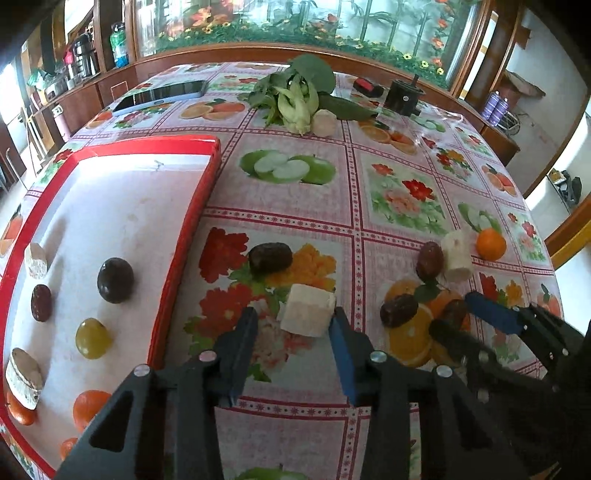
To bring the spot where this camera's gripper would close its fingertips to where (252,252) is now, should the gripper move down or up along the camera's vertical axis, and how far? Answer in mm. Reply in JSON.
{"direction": "up", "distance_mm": 36}

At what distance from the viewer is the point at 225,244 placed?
5.75 inches

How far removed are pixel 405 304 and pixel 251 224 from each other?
115mm

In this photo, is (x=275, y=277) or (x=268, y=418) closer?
(x=268, y=418)

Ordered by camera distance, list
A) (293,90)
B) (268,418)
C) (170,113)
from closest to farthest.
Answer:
(268,418) → (293,90) → (170,113)

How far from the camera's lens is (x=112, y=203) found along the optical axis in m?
0.15

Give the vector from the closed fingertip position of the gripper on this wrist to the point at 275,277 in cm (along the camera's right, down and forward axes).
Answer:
(-1.0, -2.1, 0.8)

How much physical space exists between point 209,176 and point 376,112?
26.3 cm

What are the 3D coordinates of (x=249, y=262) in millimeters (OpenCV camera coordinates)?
(-25, 5, 133)

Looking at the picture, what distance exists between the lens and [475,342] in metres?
0.09

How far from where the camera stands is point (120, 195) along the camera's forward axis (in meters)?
0.15

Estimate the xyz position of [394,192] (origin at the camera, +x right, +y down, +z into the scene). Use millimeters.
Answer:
(97, -58, 194)

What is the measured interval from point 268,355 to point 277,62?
1.15m

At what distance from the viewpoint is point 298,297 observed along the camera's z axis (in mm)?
110

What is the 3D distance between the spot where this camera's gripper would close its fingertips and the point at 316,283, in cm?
2.5

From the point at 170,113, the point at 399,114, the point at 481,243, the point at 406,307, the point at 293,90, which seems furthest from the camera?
the point at 399,114

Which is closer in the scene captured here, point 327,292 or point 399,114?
point 327,292

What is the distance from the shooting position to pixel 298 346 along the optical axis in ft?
0.39

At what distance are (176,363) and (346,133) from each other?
0.909 ft

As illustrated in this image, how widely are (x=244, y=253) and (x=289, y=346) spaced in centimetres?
6.5

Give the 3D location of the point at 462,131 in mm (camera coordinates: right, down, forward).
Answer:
(366, -265, 330)

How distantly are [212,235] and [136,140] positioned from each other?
5.11 inches

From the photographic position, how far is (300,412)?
101mm

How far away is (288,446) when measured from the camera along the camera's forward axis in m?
0.09

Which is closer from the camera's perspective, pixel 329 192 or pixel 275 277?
pixel 275 277

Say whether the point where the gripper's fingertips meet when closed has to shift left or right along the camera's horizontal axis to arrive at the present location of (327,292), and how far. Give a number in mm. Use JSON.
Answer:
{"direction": "right", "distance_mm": 18}

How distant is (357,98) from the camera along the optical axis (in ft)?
1.06
